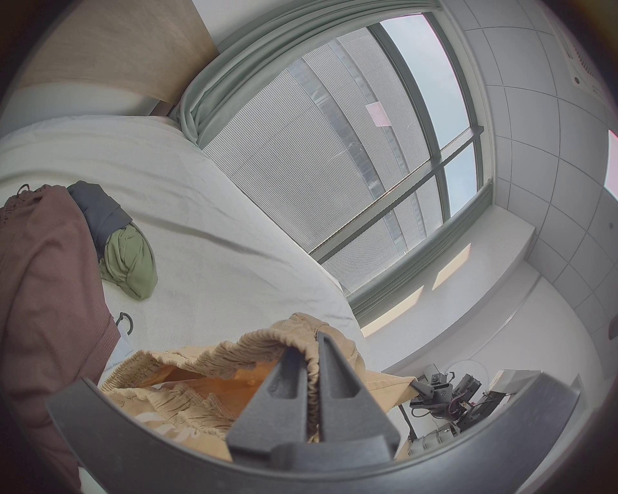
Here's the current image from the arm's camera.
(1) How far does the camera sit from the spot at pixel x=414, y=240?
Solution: ~1.779 m.
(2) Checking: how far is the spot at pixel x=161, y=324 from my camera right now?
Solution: ~0.212 m.
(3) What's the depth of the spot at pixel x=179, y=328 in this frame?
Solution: ~0.237 m.
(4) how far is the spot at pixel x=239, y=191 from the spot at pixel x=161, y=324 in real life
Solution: ~0.956 m.
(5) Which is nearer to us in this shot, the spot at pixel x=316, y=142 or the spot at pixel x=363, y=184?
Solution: The spot at pixel x=316, y=142.
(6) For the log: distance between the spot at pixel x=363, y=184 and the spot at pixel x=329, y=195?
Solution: ~0.330 m.
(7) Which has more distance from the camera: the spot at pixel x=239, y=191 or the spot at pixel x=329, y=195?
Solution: The spot at pixel x=329, y=195.
